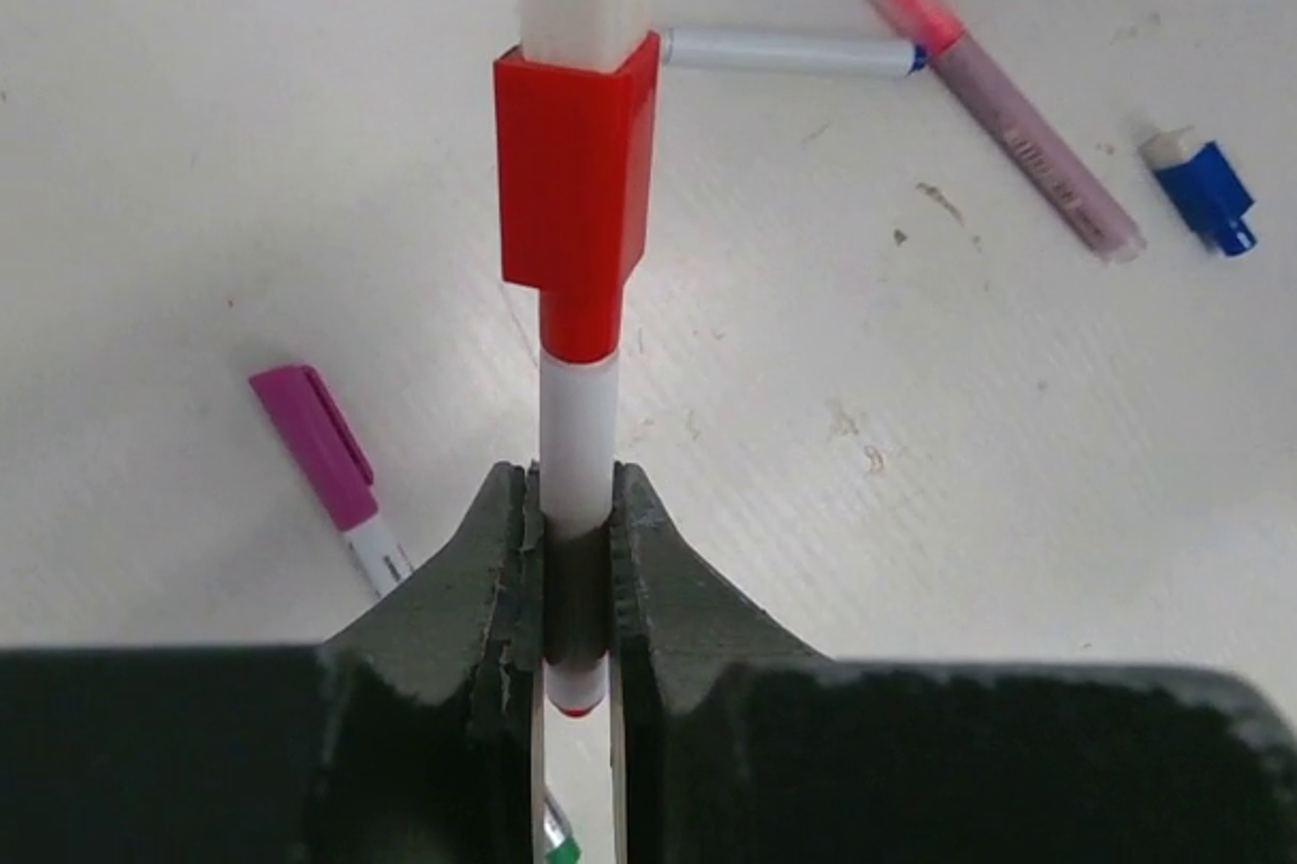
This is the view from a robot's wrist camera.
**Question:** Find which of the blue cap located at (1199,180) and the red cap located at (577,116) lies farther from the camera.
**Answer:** blue cap

